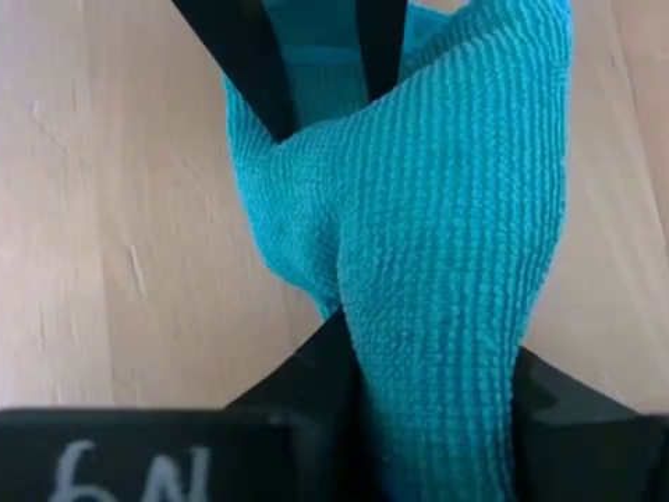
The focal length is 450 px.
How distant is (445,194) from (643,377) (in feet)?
0.22

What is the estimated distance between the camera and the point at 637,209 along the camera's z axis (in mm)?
102

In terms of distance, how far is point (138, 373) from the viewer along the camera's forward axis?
11.1 cm

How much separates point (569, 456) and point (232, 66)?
91 millimetres

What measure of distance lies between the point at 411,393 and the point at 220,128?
79 millimetres

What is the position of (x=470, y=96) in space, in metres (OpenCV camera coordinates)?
(0.026, -0.029, 0.085)

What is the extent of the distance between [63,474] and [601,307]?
0.10 metres

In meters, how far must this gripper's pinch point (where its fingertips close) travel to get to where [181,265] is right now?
0.06

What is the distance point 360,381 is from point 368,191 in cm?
3.5

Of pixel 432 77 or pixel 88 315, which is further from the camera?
pixel 88 315

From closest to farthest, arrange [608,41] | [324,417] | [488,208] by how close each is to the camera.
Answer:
[324,417] → [488,208] → [608,41]

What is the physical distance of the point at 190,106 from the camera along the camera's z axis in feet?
0.38

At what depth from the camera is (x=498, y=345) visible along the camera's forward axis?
0.243ft

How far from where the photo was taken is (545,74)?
88 millimetres

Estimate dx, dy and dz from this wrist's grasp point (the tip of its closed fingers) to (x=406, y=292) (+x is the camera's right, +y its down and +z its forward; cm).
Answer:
(-0.3, -1.2, -3.0)

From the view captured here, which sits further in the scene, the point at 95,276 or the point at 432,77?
the point at 95,276

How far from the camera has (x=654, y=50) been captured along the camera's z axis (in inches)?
4.19

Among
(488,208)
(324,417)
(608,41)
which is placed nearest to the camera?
(324,417)

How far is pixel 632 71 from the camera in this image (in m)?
0.11

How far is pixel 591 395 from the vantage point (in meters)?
0.06

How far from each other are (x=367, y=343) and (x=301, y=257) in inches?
1.15

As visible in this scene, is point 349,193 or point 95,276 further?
point 95,276

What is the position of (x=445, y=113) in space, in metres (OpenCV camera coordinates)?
(0.021, -0.026, 0.085)

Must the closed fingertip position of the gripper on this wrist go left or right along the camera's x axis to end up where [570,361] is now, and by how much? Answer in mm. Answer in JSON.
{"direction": "right", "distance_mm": 38}

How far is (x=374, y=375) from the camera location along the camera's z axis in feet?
0.26

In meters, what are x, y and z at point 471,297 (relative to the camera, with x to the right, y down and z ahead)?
(0.023, 0.008, 0.076)
